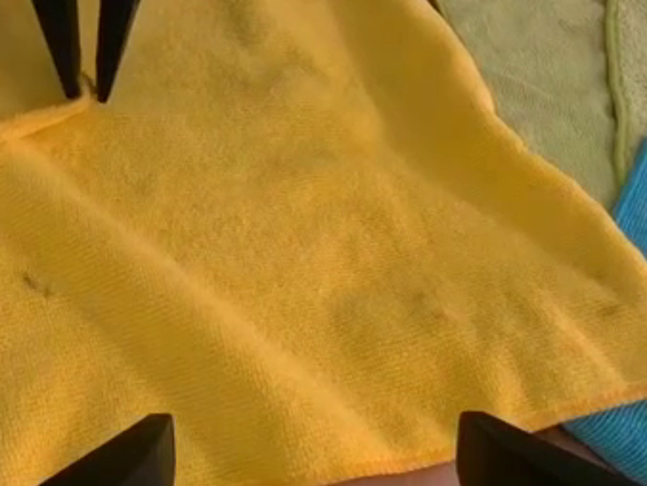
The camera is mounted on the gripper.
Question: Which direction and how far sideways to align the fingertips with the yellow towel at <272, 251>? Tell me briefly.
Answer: Probably 0.6 centimetres to the left.

